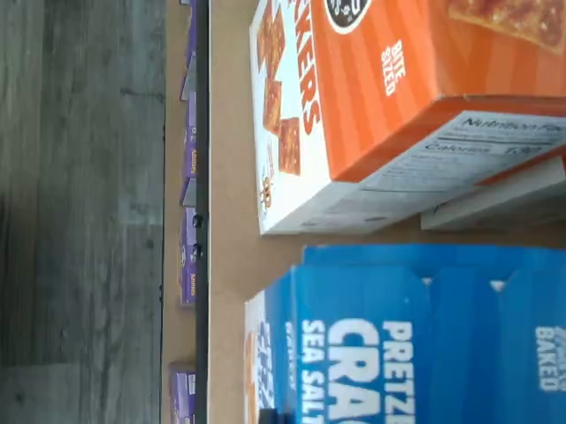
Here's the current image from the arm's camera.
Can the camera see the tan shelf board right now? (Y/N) Y
